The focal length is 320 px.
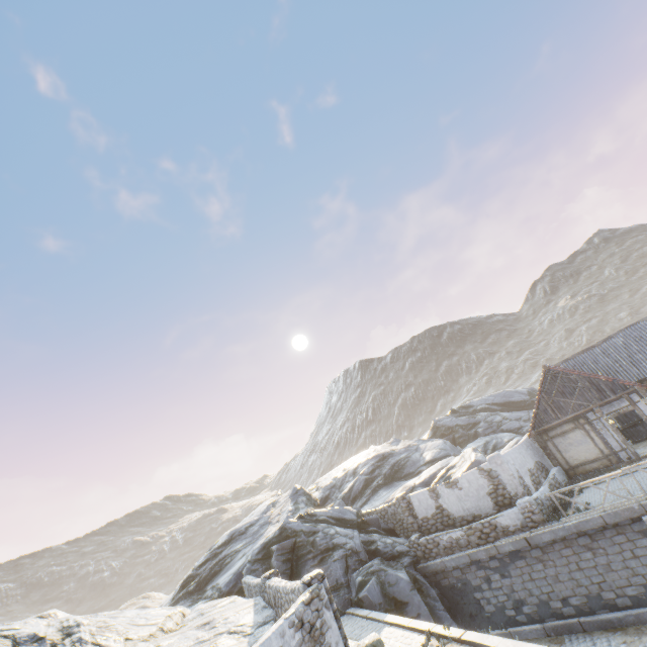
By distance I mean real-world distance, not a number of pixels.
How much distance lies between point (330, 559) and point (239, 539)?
1082 cm

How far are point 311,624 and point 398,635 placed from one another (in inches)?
203

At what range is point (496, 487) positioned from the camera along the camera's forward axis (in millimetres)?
16266

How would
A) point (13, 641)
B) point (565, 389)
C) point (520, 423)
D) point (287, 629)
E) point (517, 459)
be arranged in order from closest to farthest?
point (287, 629), point (13, 641), point (517, 459), point (565, 389), point (520, 423)

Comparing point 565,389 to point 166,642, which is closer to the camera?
point 166,642

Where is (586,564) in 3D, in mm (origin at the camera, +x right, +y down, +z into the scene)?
(10557, 9666, 12969)

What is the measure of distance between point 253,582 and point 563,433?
18767 millimetres

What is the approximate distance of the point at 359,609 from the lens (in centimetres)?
1488

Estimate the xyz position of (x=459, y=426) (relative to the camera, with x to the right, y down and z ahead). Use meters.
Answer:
(15.54, 11.73, 36.97)

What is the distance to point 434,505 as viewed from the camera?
18.1 m

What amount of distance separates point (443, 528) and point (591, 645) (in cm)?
673

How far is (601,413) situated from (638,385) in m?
2.19

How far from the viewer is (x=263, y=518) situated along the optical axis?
25.8 m

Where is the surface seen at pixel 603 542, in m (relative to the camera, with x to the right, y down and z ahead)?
(11.07, 8.67, 12.81)

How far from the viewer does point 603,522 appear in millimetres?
12797

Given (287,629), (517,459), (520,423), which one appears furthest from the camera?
(520,423)

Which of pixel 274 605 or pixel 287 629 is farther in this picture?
pixel 274 605

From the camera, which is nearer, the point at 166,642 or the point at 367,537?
the point at 166,642

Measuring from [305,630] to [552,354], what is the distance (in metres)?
88.7

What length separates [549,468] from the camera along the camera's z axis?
18.8 metres

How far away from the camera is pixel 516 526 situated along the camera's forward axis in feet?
48.7

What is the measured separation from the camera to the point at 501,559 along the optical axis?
1488cm

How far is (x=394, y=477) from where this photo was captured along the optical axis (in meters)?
29.2
